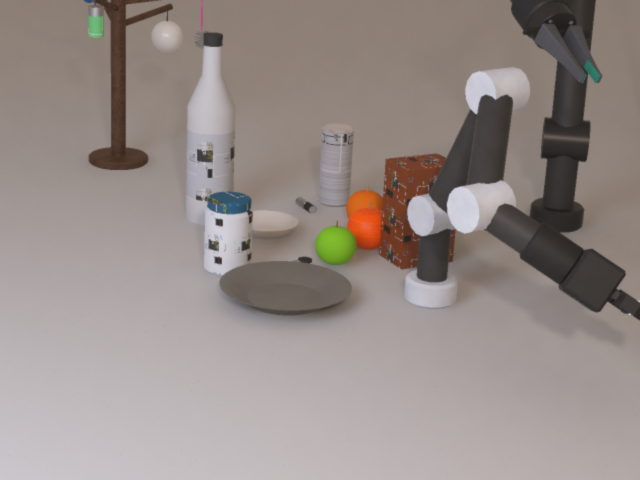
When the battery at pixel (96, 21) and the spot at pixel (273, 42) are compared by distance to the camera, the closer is the battery at pixel (96, 21).
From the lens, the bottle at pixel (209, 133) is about 2.09 m away.
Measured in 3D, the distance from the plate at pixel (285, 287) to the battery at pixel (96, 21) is 0.62 m.
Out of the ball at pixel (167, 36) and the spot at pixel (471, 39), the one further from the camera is the spot at pixel (471, 39).
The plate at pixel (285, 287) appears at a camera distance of 1.90 m.
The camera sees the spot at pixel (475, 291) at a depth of 1.93 m.
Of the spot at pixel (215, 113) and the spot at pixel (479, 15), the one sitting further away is the spot at pixel (479, 15).
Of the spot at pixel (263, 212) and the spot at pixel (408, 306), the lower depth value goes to the spot at pixel (408, 306).
